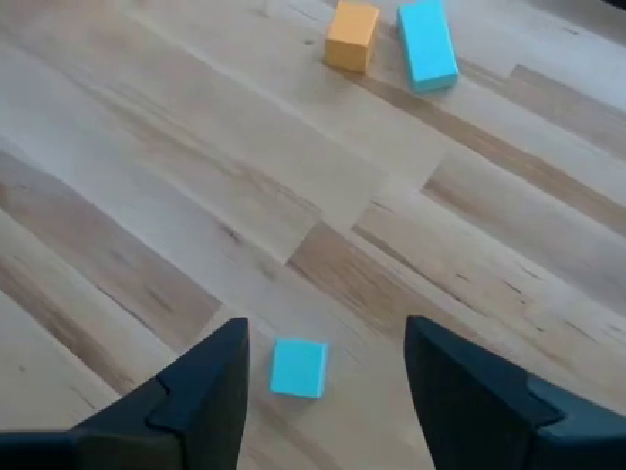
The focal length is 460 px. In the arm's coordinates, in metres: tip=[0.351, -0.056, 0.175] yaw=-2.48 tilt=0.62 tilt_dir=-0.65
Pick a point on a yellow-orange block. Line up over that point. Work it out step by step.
Yellow-orange block: pixel (347, 50)
Going straight down, the gripper lands at: (358, 356)
Gap right in the picture ≈ -0.001 m
Gap up in the picture ≈ 0.201 m
Picture right, in the arm's axes = (cos(yaw), sin(yaw)) = (cos(-2.48), sin(-2.48)) = (-0.789, -0.614)
Picture up, in the arm's axes = (-sin(yaw), cos(yaw)) = (0.614, -0.789)
Move = gap right * picture right + gap up * picture up = -0.001 * (-0.789, -0.614) + 0.201 * (0.614, -0.789) = (0.124, -0.158) m
Target = tip + move = (0.351, -0.056) + (0.124, -0.158) = (0.475, -0.214) m
Distance to move = sqrt(0.124^2 + (-0.158)^2) = 0.201 m
Lined up before moving (within 0.02 m)? 0.201 >= 0.02, so no
